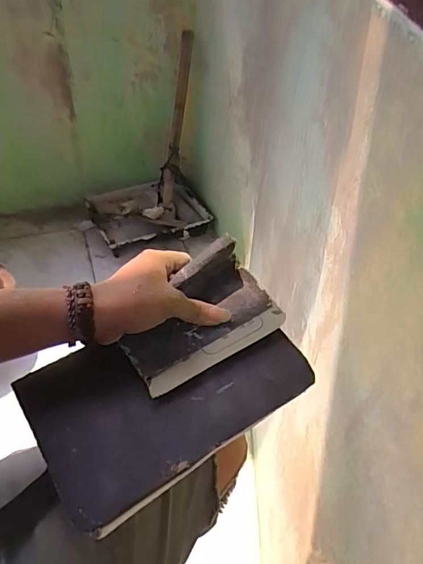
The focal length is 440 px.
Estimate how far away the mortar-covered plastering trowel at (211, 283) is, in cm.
39.2
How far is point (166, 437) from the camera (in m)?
0.363
